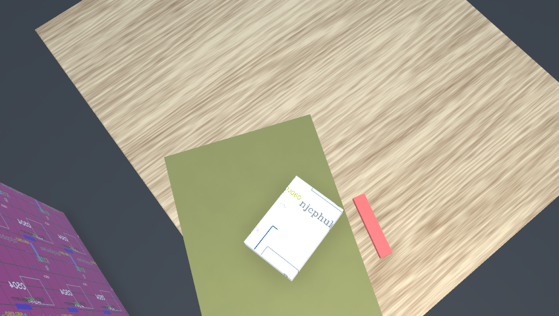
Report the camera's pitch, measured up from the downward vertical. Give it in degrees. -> 19
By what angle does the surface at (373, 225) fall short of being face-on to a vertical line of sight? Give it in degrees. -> 0
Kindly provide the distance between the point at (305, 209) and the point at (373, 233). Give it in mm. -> 125
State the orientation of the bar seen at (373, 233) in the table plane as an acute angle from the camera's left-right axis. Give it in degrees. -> 68
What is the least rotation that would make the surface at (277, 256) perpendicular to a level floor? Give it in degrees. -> 90
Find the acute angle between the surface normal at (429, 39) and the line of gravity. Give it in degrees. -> 0
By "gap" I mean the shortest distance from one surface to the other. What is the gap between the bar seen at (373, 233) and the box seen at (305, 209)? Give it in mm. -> 29
